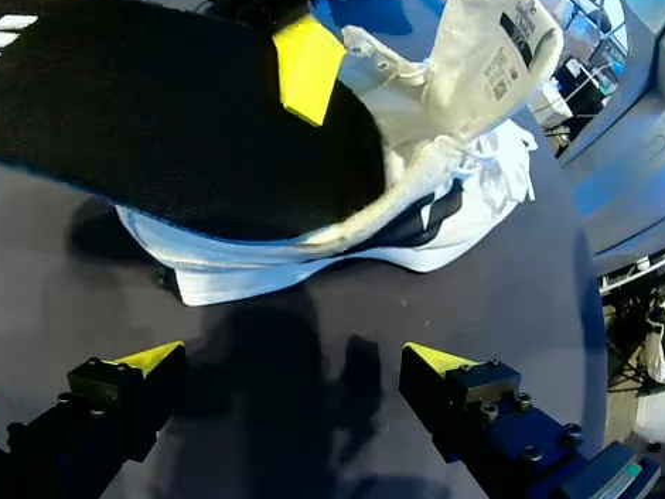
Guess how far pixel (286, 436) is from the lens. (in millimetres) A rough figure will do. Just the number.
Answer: 153
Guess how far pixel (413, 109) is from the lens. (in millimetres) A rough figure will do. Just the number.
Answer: 151
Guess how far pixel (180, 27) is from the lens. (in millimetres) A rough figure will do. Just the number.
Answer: 64
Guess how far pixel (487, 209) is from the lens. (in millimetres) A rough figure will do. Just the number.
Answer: 178
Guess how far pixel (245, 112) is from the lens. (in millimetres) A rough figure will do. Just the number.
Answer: 85
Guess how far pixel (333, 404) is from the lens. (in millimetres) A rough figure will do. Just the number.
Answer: 166
